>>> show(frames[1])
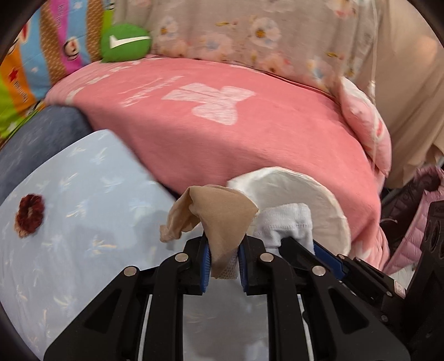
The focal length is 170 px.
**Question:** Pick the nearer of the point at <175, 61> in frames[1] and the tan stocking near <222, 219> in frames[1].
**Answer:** the tan stocking near <222, 219> in frames[1]

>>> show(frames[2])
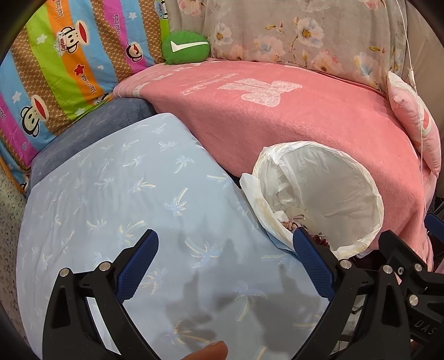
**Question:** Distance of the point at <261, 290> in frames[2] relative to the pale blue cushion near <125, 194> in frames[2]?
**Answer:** about 27.8 cm

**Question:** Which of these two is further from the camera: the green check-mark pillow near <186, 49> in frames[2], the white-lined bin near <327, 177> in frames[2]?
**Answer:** the green check-mark pillow

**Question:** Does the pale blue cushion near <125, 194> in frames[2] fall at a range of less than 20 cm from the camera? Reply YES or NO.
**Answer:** NO

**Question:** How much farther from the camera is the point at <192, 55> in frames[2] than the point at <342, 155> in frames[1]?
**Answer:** 54.9 cm

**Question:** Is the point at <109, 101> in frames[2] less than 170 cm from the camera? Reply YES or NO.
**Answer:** YES

